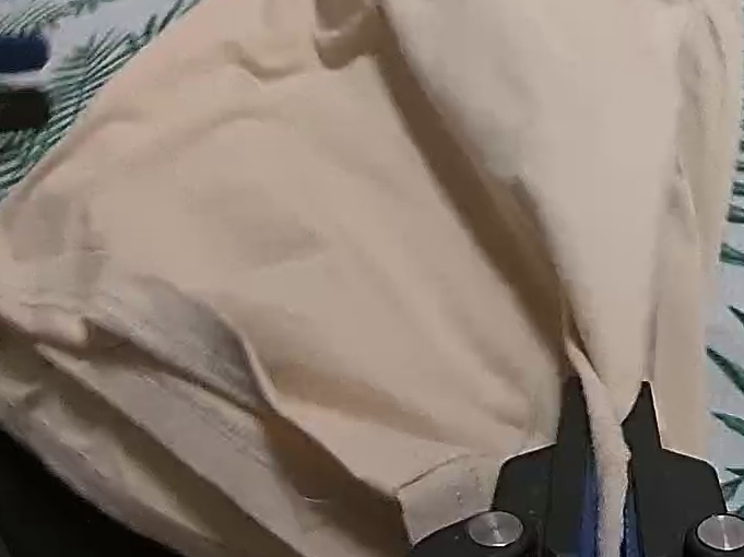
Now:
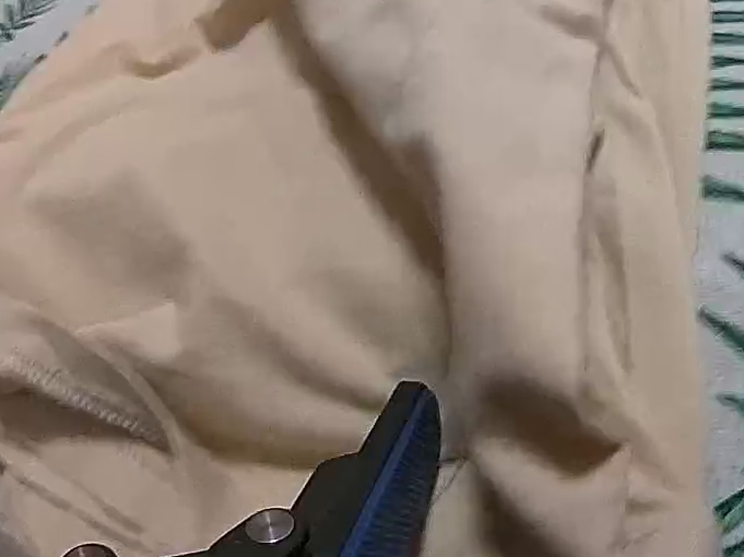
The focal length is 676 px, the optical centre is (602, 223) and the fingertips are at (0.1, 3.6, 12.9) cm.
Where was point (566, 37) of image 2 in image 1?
[638, 114]
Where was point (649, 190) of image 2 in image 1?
[682, 249]
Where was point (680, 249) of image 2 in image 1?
[700, 299]
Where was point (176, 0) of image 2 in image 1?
[282, 13]
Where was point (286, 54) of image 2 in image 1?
[390, 83]
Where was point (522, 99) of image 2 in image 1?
[603, 163]
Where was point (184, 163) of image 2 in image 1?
[293, 163]
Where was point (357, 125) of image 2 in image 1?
[460, 159]
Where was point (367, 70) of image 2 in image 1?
[470, 115]
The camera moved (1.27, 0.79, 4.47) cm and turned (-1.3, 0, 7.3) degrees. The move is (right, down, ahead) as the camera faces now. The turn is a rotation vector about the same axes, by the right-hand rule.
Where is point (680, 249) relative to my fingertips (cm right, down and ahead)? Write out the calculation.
Match in image 1: (700, 299)
Lens distortion: small
Corrected for the turn = (700, 299) rotated by (1.3, 0, -7.3) degrees = (708, 271)
Shift in x = 708 - 680 = 28 px
Pixels from centre = 708 - 602 = 106 px
Depth = (focal length × move right - pixels from centre × move ahead) / shift = (676 × 1.27 - 106 × 4.47) / 28 = (858.52 - 473.82) / 28 = 384.7 / 28 = 13.7 cm
Right of the camera = (x - centre x) × depth / focal length = (680 - 602) × 13.7 / 676 = 1.6 cm
Down from the camera = (y - centre y) × depth / focal length = (249 - 223) × 13.7 / 676 = 0.5 cm
Offset = (right, down, depth) - fingertips = (1.6, 0.5, 13.7) - (0.1, 3.6, 12.9) = (1.5, -3.1, 0.8) cm
Between the fingers? no
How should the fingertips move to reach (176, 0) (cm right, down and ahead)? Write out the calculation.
Match in image 1: (282, 13)
Lens distortion: too large to triangulate
Depth by eye ≈ 22.8 cm
Right of the camera ≈ -17.7 cm
Down from the camera ≈ -9.2 cm
Offset = (right, down, depth) - fingertips = (-17.7, -9.2, 22.8) - (0.1, 3.6, 12.9) = (-17.8, -12.8, 9.9) cm
Between the fingers? no
